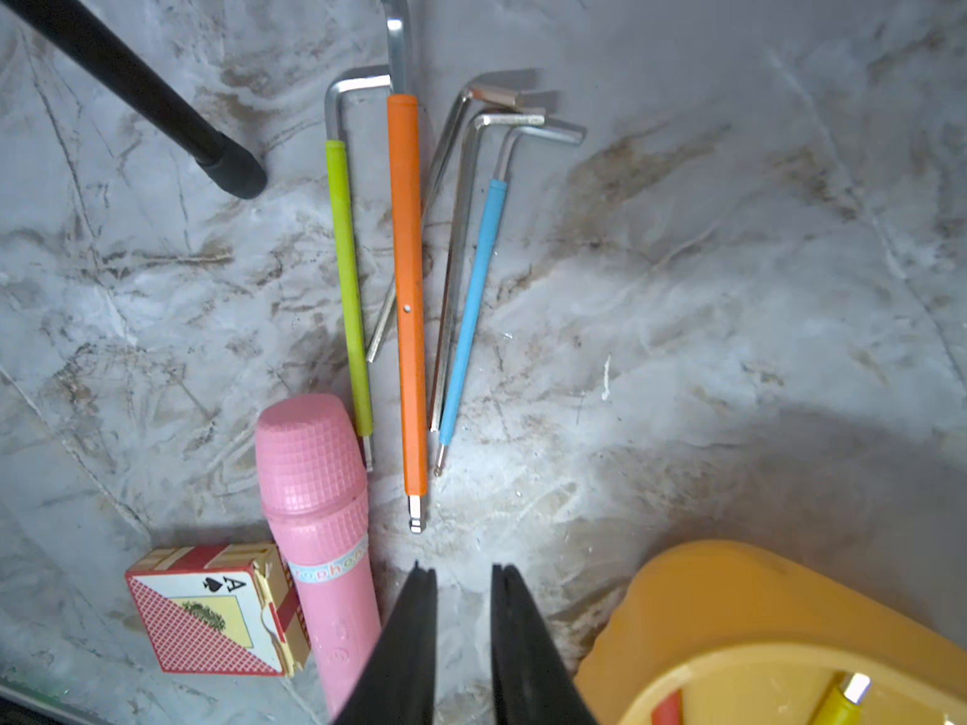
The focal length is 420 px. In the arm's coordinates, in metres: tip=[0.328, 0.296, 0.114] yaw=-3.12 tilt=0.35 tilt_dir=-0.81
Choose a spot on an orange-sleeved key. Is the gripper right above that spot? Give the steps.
Orange-sleeved key: pixel (401, 102)
Spot straight below the gripper: (521, 425)
Offset right in the picture ~ -0.044 m
Offset up in the picture ~ 0.120 m
Picture right, in the arm's axes = (cos(yaw), sin(yaw)) = (cos(-3.12), sin(-3.12)) = (-1.000, -0.022)
Picture up, in the arm's axes = (-sin(yaw), cos(yaw)) = (0.022, -1.000)
Move = offset right * picture right + offset up * picture up = -0.044 * (-1.000, -0.022) + 0.120 * (0.022, -1.000) = (0.047, -0.119) m
New position = tip + move = (0.328, 0.296) + (0.047, -0.119) = (0.375, 0.177) m
Distance to move = sqrt(0.047**2 + (-0.119)**2) = 0.128 m
Lined up (within 0.02 m)? 0.128 >= 0.02, so no
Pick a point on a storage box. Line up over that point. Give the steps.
Storage box: pixel (215, 596)
Spot straight below the gripper: (521, 425)
Offset right in the picture ~ -0.158 m
Offset up in the picture ~ -0.098 m
Picture right, in the arm's axes = (cos(yaw), sin(yaw)) = (cos(-3.12), sin(-3.12)) = (-1.000, -0.022)
Picture up, in the arm's axes = (-sin(yaw), cos(yaw)) = (0.022, -1.000)
Move = offset right * picture right + offset up * picture up = -0.158 * (-1.000, -0.022) + (-0.098) * (0.022, -1.000) = (0.156, 0.101) m
New position = tip + move = (0.328, 0.296) + (0.156, 0.101) = (0.484, 0.397) m
Distance to move = sqrt(0.156**2 + 0.101**2) = 0.186 m
Lined up before moving (within 0.02 m)? 0.186 >= 0.02, so no
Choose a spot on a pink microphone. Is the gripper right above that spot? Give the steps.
Pink microphone: pixel (306, 444)
Spot straight below the gripper: (521, 425)
Offset right in the picture ~ -0.080 m
Offset up in the picture ~ 0.001 m
Picture right, in the arm's axes = (cos(yaw), sin(yaw)) = (cos(-3.12), sin(-3.12)) = (-1.000, -0.022)
Picture up, in the arm's axes = (-sin(yaw), cos(yaw)) = (0.022, -1.000)
Move = offset right * picture right + offset up * picture up = -0.080 * (-1.000, -0.022) + 0.001 * (0.022, -1.000) = (0.080, 0.001) m
New position = tip + move = (0.328, 0.296) + (0.080, 0.001) = (0.408, 0.297) m
Distance to move = sqrt(0.080**2 + 0.001**2) = 0.080 m
Lined up (within 0.02 m)? 0.080 >= 0.02, so no
